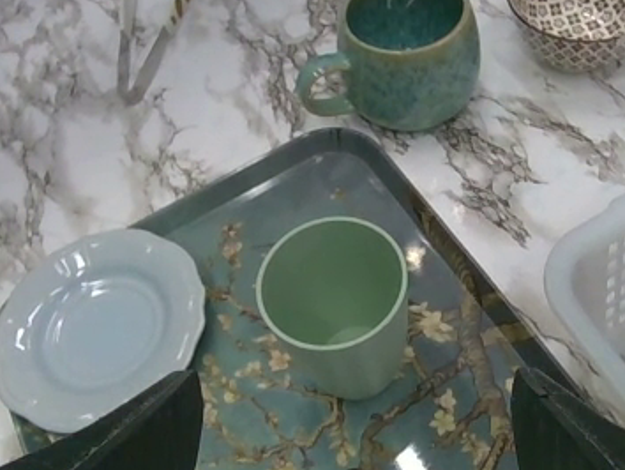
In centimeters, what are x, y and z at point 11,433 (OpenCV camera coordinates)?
(-19.8, 13.2, 46.8)

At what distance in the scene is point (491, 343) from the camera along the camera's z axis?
0.432 m

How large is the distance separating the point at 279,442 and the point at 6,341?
0.660 ft

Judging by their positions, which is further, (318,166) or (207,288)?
(318,166)

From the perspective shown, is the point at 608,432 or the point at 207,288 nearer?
the point at 608,432

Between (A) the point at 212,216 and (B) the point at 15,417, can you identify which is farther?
(A) the point at 212,216

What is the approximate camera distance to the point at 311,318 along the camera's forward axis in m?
0.414

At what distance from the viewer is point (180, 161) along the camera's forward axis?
575 millimetres

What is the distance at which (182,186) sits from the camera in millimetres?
560

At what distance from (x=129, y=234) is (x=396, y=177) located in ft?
0.638

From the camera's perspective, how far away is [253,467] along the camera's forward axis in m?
0.416

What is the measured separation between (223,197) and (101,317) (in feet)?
0.408

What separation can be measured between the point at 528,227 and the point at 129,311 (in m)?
0.283

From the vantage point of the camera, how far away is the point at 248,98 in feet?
1.969

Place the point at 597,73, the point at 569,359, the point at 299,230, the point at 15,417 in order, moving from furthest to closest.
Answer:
the point at 597,73 > the point at 15,417 > the point at 569,359 > the point at 299,230

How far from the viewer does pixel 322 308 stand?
0.417m

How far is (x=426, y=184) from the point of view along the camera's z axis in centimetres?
51.8

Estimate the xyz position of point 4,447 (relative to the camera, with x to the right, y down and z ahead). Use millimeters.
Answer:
(-202, 140, 463)

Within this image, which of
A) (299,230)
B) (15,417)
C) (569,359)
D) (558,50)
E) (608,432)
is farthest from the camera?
(558,50)

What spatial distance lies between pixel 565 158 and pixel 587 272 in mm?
175

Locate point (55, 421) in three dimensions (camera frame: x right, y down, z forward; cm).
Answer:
(-16.0, 11.7, 44.1)

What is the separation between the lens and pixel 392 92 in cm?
49.9

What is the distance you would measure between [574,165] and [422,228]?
0.414ft
